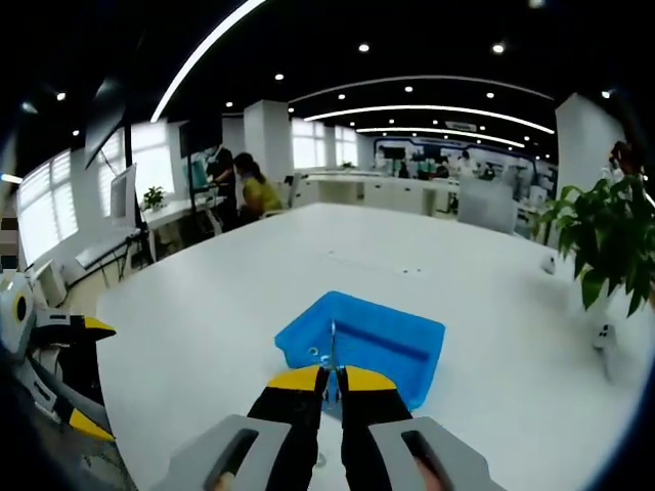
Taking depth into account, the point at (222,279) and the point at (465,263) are 597 millimetres apart.
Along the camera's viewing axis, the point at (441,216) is 3811 millimetres out.
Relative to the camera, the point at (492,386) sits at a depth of 181 millimetres.
